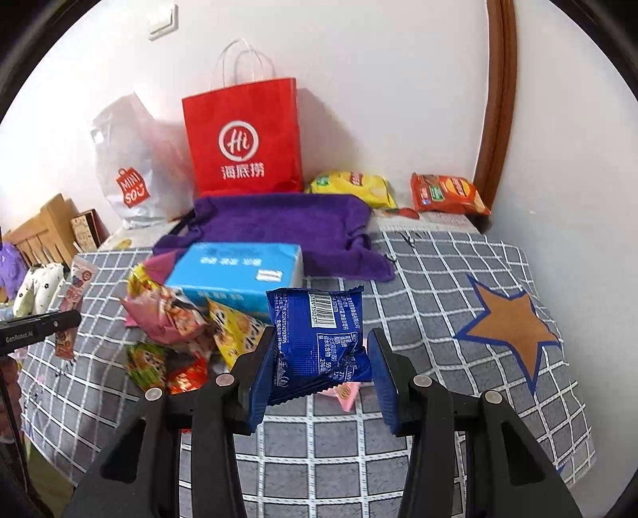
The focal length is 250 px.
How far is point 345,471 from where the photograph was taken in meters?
0.152

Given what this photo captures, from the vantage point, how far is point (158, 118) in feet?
1.404

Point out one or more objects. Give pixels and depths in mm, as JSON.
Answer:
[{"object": "crinkly dark-blue foil snack packet", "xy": [319, 339], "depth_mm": 108}, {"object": "grey checked quilt", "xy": [438, 279], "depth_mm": 324}, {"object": "plush purple cloth", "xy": [287, 231], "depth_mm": 421}, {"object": "stiff light-blue box", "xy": [239, 271], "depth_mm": 254}, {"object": "red paper bag", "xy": [243, 135], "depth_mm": 400}]

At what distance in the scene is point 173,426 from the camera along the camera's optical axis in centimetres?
5.8

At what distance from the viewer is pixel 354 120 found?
18.60 inches

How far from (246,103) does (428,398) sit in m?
0.485

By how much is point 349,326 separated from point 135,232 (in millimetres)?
593

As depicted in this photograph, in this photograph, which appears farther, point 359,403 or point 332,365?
point 359,403

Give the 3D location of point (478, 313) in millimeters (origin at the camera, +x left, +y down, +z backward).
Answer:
(-200, 54, -270)

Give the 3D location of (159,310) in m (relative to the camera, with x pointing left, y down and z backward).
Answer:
(0.153, 0.036, -0.189)

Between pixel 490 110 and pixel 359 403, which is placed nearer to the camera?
pixel 359 403

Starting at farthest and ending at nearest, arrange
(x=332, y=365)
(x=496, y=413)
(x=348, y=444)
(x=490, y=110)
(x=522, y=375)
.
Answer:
(x=490, y=110)
(x=522, y=375)
(x=348, y=444)
(x=332, y=365)
(x=496, y=413)

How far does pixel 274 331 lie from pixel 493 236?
2.120ft

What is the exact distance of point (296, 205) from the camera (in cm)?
47.4

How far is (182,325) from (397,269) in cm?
27.8

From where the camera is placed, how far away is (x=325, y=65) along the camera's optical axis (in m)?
0.383

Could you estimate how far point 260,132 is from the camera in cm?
39.6

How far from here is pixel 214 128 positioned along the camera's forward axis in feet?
1.269
